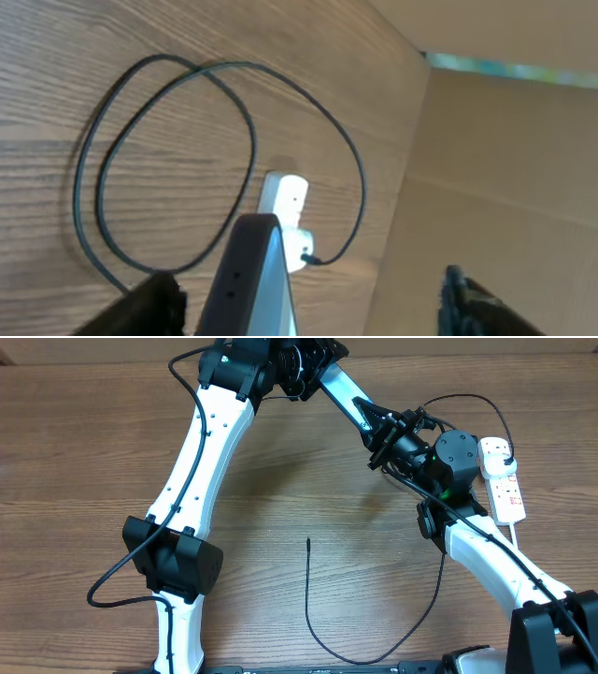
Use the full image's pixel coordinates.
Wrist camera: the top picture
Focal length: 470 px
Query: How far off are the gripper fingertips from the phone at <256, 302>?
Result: 1.6cm
